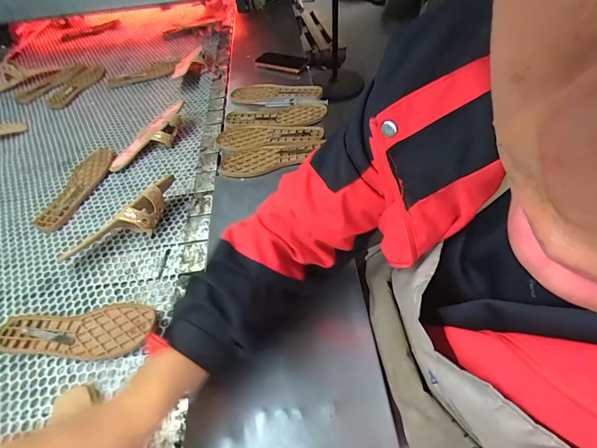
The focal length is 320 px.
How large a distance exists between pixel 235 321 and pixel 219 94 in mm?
772

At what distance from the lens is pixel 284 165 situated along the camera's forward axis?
0.67 metres

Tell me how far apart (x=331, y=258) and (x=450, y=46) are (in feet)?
0.83

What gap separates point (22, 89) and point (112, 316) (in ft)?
3.30

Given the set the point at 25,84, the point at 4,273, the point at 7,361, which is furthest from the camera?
the point at 25,84

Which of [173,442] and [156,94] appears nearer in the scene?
[173,442]

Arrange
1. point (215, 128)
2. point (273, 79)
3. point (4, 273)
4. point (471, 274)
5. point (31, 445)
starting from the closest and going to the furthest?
point (471, 274)
point (31, 445)
point (4, 273)
point (215, 128)
point (273, 79)

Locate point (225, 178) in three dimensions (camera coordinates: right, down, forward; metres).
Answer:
(-0.149, -0.093, 0.659)

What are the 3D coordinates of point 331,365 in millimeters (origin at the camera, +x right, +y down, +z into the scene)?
(43, 183, 417)

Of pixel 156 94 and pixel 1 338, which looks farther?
pixel 156 94

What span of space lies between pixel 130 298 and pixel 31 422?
0.631 feet

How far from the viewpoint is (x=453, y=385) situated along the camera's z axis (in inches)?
9.97

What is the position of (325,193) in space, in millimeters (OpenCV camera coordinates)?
(29, -32, 341)

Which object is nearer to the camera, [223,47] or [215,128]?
[215,128]

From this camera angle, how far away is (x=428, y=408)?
347 millimetres

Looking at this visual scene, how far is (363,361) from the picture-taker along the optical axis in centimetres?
42.4

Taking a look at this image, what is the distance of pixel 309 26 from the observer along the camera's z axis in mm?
2280

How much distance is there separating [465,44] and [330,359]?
1.204 feet

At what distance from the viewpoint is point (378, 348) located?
1.415ft

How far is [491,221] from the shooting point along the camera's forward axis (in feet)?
0.76

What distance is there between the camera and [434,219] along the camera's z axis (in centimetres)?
24.6

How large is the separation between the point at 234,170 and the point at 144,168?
241mm

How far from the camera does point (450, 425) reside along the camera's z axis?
340 mm
